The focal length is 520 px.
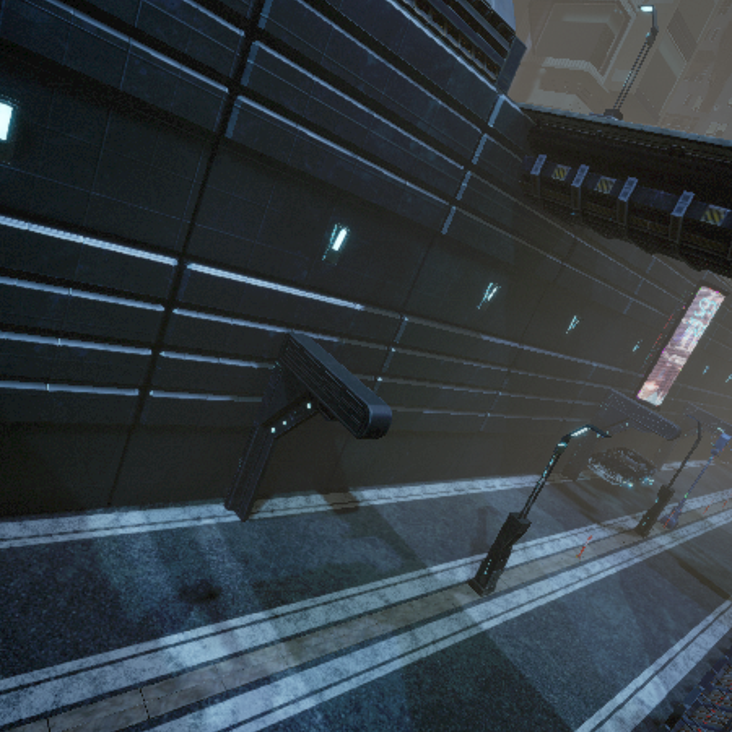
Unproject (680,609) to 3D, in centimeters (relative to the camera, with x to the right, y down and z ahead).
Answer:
(1116, 860, 1724)

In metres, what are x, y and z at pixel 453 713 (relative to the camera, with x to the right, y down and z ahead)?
(1.78, 6.97, 10.17)

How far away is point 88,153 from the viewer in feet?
29.2

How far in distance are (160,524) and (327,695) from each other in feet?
17.6

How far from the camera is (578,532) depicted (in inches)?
782

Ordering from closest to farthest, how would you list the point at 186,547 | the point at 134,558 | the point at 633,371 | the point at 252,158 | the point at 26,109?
the point at 26,109 → the point at 252,158 → the point at 134,558 → the point at 186,547 → the point at 633,371

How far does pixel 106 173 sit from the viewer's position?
9.15m

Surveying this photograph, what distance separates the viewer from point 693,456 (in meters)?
40.0

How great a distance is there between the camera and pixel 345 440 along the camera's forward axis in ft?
50.9

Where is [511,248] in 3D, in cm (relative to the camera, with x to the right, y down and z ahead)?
(443, -352, 1534)

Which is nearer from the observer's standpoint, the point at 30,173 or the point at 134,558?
the point at 30,173

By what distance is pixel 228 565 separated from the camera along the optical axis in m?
11.8

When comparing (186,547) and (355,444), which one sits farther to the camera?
(355,444)

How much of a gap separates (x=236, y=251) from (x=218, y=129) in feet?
7.61

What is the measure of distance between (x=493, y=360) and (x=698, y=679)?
11.1 m

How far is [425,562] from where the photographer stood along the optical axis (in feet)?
47.6

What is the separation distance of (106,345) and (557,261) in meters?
13.4

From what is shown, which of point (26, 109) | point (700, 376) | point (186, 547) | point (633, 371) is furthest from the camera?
point (700, 376)

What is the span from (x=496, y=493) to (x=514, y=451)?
7.84ft

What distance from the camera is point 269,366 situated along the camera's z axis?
494 inches

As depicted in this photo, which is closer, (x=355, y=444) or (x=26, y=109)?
(x=26, y=109)

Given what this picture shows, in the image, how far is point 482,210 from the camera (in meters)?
14.0

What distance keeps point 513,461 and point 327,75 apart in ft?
56.1
